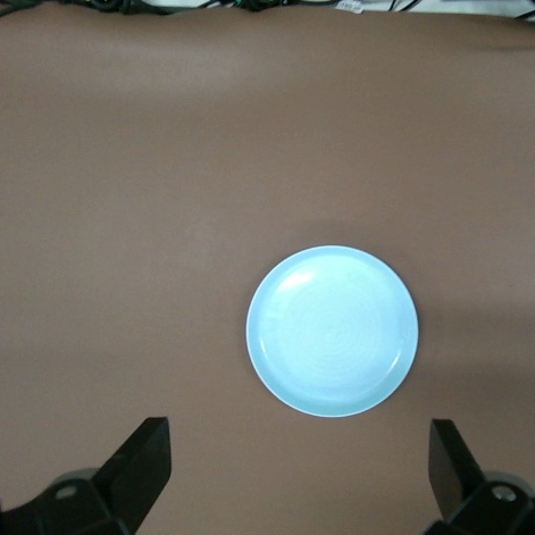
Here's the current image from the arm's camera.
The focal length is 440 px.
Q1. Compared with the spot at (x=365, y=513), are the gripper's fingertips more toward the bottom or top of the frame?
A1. Top

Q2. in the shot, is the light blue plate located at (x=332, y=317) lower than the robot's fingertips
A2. No

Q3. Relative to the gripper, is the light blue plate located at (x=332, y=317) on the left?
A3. No

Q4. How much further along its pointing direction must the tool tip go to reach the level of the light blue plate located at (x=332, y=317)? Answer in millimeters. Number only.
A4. 327

